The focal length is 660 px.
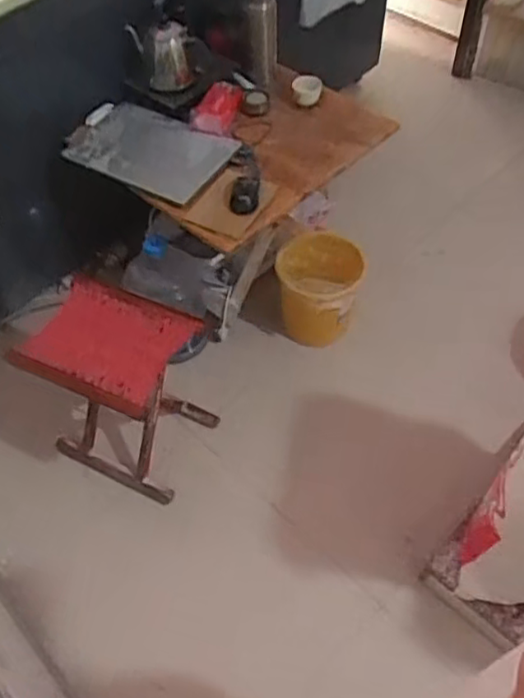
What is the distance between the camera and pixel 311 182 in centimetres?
167.0

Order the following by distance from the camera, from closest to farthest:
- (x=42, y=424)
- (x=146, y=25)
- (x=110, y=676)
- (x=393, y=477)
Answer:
(x=110, y=676) < (x=146, y=25) < (x=393, y=477) < (x=42, y=424)

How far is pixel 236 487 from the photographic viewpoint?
5.566 ft

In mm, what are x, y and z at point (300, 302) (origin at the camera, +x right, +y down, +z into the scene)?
(107, -130, 1868)

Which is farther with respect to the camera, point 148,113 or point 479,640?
point 148,113

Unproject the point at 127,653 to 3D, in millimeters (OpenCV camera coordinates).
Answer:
(-288, 648, 1382)

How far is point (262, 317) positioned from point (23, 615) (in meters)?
1.092

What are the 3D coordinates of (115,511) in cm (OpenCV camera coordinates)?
(-37.3, 41.3, 164.8)

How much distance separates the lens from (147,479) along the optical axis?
5.613ft

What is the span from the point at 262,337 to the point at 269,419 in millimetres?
387

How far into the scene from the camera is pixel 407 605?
4.834 feet

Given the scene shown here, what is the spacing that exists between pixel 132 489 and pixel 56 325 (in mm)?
518

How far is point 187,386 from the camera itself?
1870 mm

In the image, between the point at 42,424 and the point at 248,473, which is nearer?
the point at 248,473

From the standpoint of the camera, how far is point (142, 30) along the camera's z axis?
1.557 m

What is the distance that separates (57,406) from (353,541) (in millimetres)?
930

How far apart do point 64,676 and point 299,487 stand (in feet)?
2.279

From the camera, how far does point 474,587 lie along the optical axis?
4.689 ft

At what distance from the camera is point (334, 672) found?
140.7 centimetres

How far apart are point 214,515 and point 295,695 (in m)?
0.452

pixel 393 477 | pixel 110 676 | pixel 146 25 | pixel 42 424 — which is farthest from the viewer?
pixel 42 424

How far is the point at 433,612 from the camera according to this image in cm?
145.6
